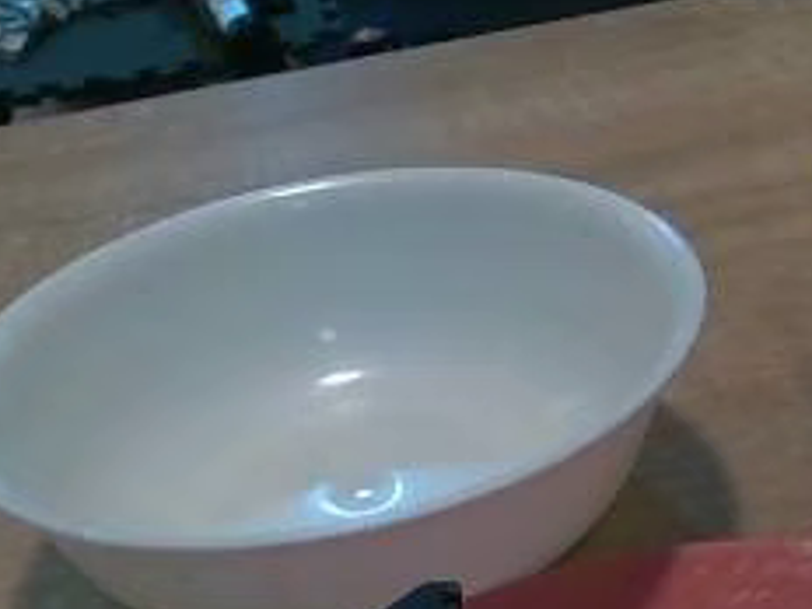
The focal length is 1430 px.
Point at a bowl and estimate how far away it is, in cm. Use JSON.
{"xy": [306, 400], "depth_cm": 33.2}
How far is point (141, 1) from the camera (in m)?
1.560
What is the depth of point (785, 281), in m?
0.387
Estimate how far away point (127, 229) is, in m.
0.482
